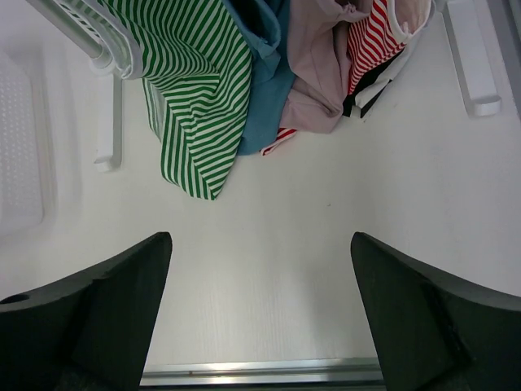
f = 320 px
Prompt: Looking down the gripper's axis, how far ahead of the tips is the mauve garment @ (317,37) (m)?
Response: 0.293 m

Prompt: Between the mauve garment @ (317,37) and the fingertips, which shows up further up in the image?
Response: the mauve garment @ (317,37)

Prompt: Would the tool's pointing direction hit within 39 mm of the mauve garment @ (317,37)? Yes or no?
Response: no

